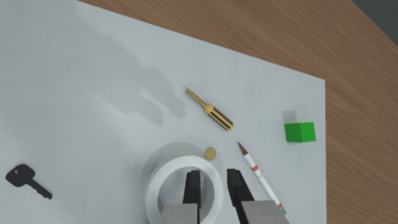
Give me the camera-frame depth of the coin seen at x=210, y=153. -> Its depth is about 26.4 centimeters.
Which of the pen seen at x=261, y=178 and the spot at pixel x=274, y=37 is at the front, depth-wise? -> Pretty sure it's the pen seen at x=261, y=178.
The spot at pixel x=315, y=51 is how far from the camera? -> It's about 38.0 centimeters away.
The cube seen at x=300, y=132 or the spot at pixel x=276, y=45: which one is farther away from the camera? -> The spot at pixel x=276, y=45 is more distant.
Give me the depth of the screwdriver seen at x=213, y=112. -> Approximately 25.9 centimeters.
